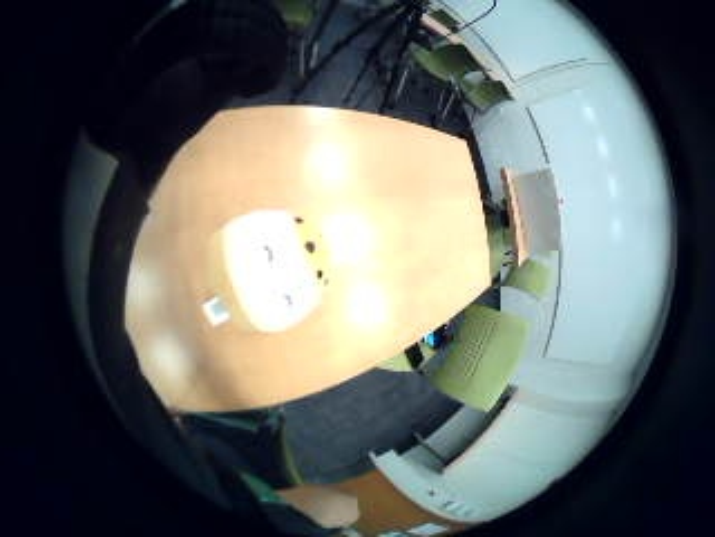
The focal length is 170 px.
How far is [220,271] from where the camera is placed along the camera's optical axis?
0.108 metres

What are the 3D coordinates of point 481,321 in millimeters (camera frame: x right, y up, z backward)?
(586, -312, -696)

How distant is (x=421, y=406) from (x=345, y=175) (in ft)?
7.577

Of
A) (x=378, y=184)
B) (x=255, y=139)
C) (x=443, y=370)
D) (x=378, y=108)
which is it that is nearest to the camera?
(x=255, y=139)

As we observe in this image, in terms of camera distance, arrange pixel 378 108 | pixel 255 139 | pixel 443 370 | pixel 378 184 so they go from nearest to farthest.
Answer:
pixel 255 139, pixel 378 184, pixel 443 370, pixel 378 108

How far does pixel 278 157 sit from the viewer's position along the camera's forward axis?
0.620ft

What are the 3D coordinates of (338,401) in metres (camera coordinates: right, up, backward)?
(-0.205, -1.187, -1.112)

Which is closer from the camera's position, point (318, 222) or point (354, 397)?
point (318, 222)

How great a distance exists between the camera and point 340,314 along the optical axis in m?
0.239

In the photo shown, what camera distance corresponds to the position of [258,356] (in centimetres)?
18.4

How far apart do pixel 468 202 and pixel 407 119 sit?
138.5 cm

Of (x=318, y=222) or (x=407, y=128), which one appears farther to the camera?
(x=407, y=128)

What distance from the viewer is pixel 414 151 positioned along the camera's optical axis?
290mm

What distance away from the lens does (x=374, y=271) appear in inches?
10.45

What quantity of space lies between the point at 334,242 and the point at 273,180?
11.8cm

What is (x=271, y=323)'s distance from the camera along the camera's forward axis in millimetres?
117

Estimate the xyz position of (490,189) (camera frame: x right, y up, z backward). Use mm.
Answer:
(1709, 931, -1816)

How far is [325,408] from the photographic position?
1.065 metres

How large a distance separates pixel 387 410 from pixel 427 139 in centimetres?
204.2

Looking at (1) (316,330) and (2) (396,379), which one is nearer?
(1) (316,330)

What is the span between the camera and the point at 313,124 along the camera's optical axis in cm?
20.4

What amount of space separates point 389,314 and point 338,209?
190 millimetres

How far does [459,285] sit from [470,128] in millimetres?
2597
